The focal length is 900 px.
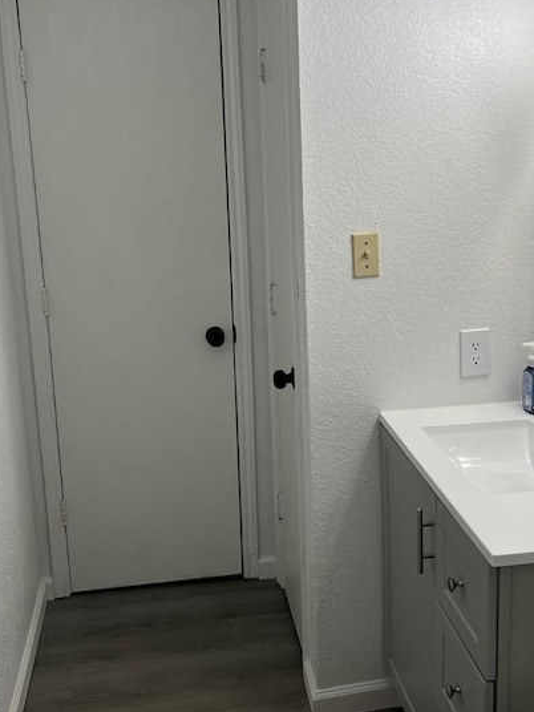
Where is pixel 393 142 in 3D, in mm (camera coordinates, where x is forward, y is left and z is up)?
(2235, -320, 539)

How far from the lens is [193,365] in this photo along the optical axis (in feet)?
10.3

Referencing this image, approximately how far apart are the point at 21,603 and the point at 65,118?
153cm

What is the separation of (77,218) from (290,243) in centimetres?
84

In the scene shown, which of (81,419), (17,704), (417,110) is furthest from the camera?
(81,419)

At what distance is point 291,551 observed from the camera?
2.97 m

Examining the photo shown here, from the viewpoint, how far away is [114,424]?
3.15 metres

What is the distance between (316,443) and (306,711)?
0.81 meters

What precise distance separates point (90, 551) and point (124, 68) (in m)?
1.68

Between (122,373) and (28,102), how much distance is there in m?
0.95

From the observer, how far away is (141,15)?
2842 mm

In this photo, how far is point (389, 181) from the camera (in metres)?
2.26

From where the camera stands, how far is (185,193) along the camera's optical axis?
299cm

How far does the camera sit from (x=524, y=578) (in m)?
1.68

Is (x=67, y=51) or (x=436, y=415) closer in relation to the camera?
(x=436, y=415)

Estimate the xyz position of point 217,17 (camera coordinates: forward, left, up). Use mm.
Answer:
(2873, 162, 1099)

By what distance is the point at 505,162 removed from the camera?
228 cm

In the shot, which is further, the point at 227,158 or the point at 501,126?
the point at 227,158

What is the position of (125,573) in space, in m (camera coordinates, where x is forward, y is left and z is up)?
(3.30, 0.51, -0.78)

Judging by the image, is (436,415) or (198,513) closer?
(436,415)

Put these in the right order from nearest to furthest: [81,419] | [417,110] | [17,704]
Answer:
[417,110], [17,704], [81,419]

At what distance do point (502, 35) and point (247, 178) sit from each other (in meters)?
1.04

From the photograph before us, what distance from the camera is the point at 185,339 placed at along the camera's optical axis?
3108 mm
